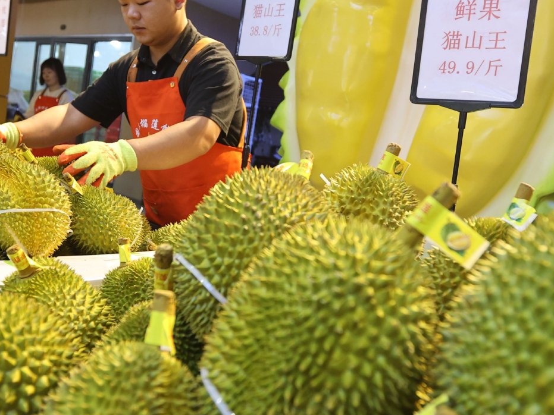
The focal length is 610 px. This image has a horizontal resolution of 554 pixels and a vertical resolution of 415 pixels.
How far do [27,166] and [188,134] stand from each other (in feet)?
2.07

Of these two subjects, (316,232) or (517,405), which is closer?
(517,405)

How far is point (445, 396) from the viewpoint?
0.58 meters

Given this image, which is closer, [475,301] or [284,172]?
[475,301]

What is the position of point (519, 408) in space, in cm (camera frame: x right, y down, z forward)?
(21, 18, 53)

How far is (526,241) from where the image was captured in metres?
0.63

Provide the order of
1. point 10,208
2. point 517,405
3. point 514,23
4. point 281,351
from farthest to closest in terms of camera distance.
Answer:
point 10,208 → point 514,23 → point 281,351 → point 517,405

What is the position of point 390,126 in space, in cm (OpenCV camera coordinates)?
(36, -26, 195)

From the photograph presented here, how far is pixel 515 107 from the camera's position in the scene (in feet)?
4.13

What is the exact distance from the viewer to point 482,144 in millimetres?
1620

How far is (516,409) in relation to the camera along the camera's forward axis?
53cm

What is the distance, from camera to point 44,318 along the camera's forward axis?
0.85 meters

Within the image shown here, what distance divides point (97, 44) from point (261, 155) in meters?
4.41

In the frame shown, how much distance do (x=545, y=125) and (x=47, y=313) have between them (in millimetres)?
1286

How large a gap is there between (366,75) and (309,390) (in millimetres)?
1420

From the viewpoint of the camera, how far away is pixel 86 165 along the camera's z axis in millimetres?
1870

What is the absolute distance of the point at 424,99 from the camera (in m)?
1.41

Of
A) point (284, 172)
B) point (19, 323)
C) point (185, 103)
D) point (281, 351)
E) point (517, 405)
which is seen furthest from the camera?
point (185, 103)

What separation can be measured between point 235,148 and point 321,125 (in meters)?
0.63

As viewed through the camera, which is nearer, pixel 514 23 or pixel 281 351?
pixel 281 351

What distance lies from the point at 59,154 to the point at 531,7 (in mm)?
1632

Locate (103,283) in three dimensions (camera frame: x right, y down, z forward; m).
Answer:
(-0.36, 0.16, 1.25)

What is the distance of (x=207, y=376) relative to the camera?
0.70 metres
